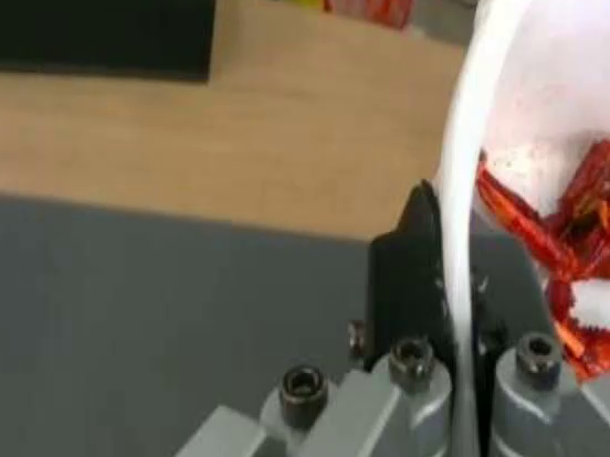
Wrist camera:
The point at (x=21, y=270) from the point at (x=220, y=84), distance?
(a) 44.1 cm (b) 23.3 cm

(b)

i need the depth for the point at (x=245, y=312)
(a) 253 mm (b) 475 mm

(b)

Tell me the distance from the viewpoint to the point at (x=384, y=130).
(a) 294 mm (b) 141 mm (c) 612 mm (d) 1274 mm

(c)

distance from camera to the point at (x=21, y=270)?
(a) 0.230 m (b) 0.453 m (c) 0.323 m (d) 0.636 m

(b)

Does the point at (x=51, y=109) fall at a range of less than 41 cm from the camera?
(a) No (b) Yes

(a)

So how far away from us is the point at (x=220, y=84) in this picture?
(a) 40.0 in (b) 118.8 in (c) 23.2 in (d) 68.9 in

(c)

